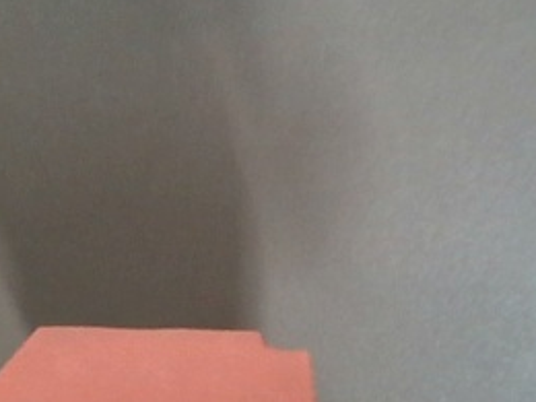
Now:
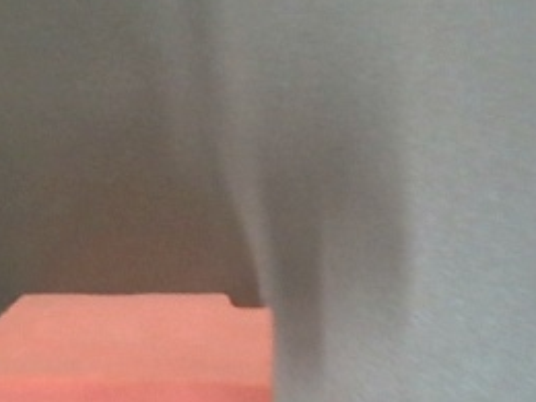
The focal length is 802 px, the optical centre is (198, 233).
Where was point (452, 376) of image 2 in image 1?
out of view
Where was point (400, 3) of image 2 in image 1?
out of view
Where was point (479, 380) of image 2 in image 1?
out of view
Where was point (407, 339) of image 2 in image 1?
out of view
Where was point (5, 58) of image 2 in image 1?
out of view
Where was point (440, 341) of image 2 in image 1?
out of view
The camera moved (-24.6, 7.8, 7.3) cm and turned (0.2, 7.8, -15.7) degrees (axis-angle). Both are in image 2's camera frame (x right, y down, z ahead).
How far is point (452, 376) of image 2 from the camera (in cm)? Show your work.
Match in image 1: out of view, so can't triangulate
Depth ≈ 19.2 cm
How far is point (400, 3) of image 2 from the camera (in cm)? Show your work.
Match in image 1: out of view, so can't triangulate
Depth ≈ 17.7 cm
